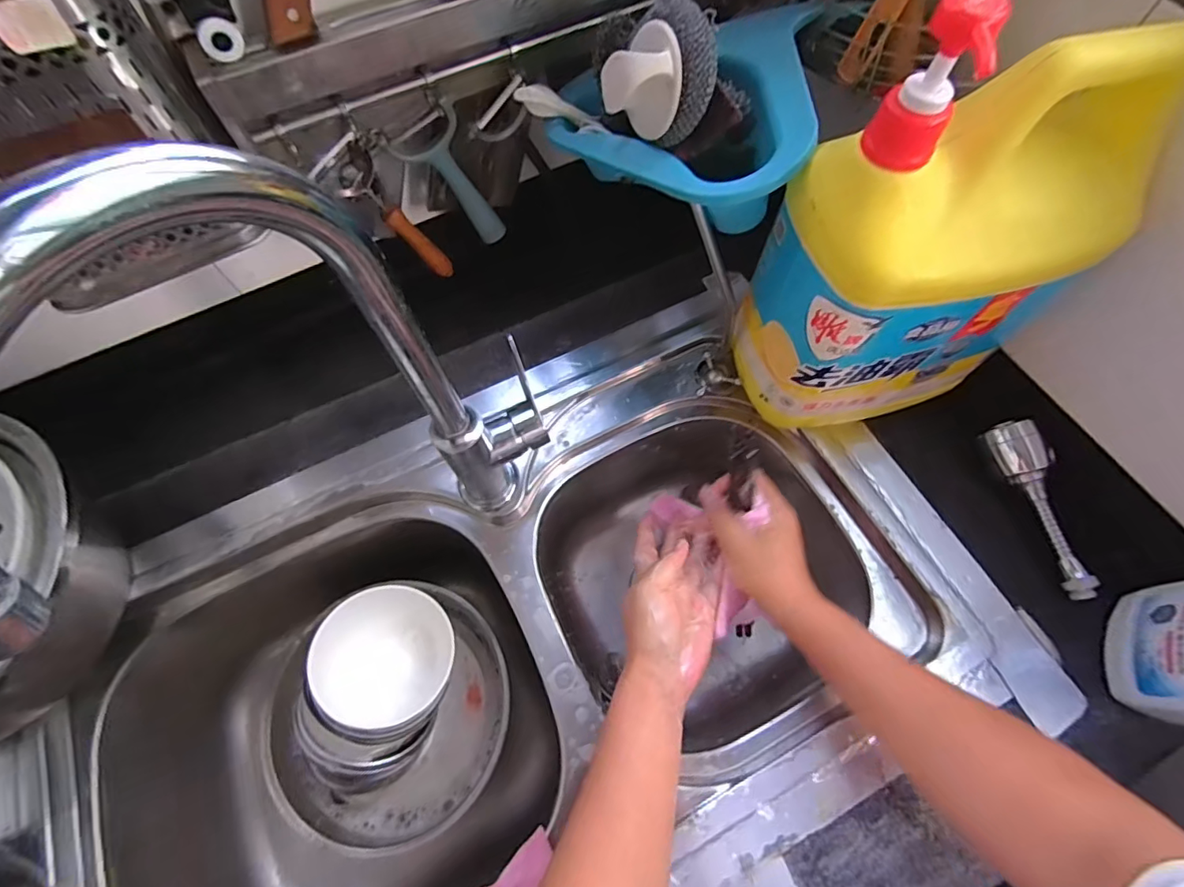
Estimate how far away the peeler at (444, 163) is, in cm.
48.3
